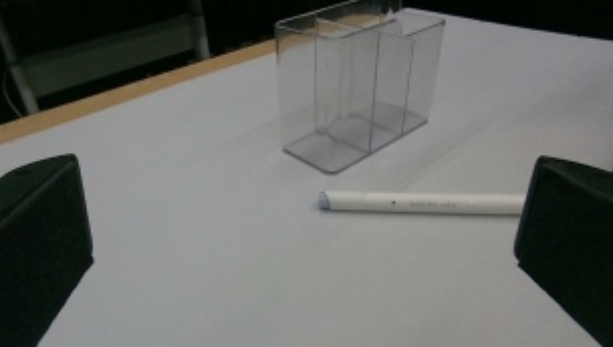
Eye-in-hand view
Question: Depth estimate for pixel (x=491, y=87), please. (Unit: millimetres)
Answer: 456 mm

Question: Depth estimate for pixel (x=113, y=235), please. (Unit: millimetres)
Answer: 280 mm

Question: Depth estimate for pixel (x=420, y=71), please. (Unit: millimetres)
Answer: 353 mm

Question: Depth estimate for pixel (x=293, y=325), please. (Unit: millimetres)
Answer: 218 mm

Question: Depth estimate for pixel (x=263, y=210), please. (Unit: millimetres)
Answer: 298 mm

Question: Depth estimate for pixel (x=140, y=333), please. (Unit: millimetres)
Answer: 215 mm

